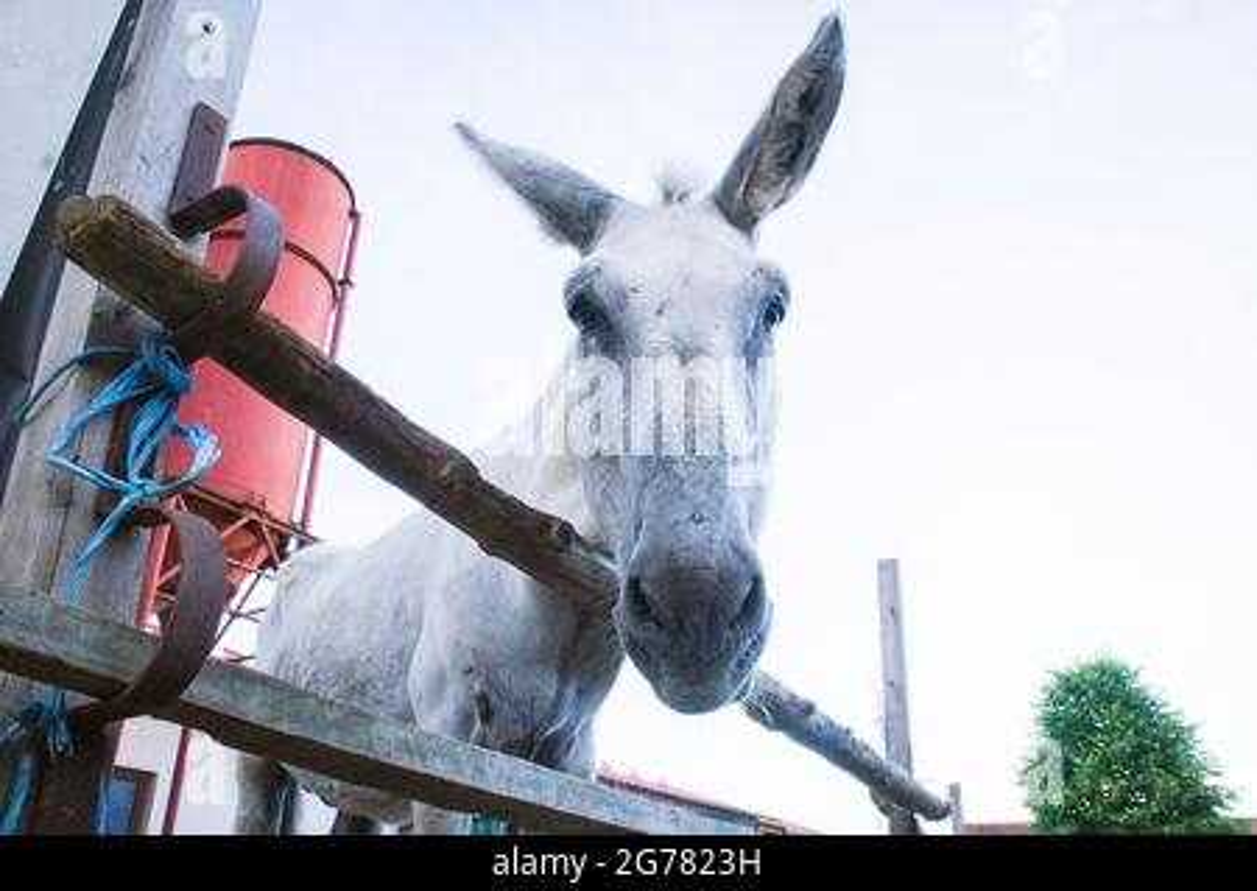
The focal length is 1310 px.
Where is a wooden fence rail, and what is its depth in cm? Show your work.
Pixel: (412, 459)
Edges: (60, 216), (948, 811)
Span in pixels = √((948 − 60)² + (811 − 216)²) = 1069 px
Actual span ≈ 174.9 cm
Depth = focal length × actual span / span in pixels = 1310 × 174.9 / 1069 = 214.3 cm
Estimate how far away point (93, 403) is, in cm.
190.7
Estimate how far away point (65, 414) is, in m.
1.92
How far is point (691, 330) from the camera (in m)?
2.43
